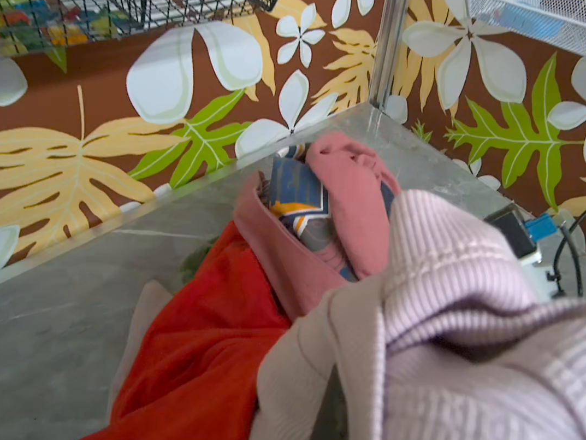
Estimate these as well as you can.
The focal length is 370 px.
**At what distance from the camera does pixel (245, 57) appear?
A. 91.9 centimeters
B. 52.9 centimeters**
B

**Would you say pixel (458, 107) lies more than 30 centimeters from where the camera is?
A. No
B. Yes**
B

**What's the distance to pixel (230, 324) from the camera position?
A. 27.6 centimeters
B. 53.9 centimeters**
A

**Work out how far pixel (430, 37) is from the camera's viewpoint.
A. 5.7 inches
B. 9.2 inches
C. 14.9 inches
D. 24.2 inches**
D

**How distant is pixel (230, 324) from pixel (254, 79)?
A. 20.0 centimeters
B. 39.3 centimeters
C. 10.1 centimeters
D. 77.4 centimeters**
B

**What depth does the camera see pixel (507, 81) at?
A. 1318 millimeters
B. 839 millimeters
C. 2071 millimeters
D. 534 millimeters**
D

